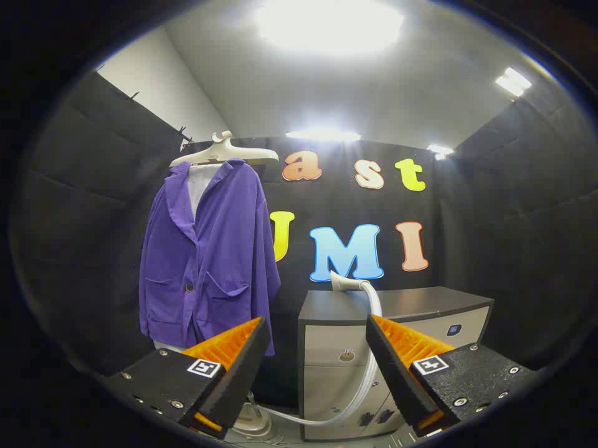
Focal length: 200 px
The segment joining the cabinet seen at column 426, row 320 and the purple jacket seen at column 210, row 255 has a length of 52.5cm.
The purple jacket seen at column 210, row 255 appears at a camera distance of 43.5cm.
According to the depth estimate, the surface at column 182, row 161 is 56.7cm from the camera.
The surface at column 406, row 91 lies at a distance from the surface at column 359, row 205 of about 202.0cm.
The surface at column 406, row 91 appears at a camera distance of 165.3cm.
